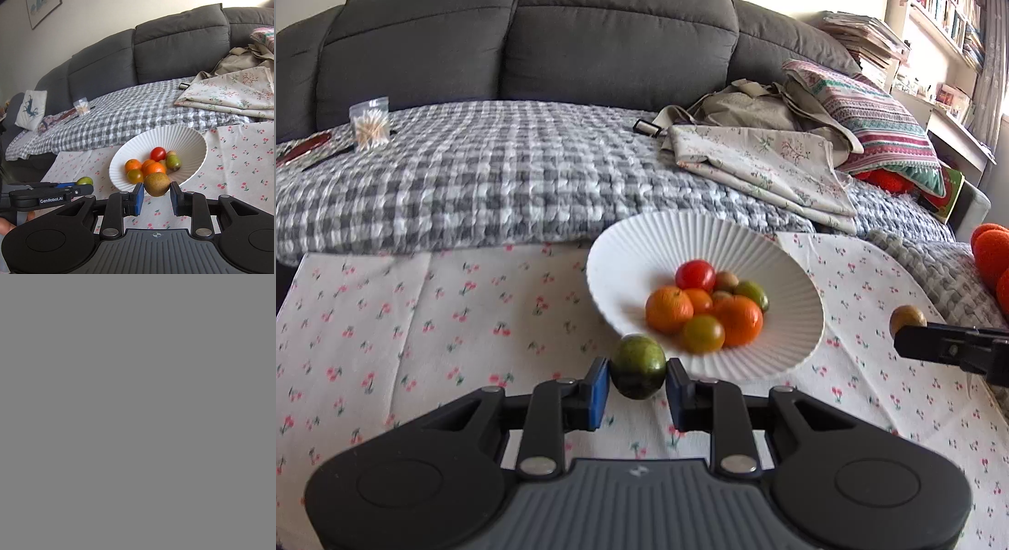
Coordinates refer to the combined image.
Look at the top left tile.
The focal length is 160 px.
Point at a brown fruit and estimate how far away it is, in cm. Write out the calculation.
Pixel: (157, 184)
Opposite edges: (153, 172), (161, 195)
Apparent span = sqrt((161 - 153)^2 + (195 - 172)^2) = 24 px
True span ≈ 2.2 cm
Depth = focal length * true span / apparent span = 160 * 2.2 / 24 = 14.7 cm
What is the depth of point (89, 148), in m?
0.522
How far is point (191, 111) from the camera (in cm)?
43.4
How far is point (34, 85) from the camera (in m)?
1.307
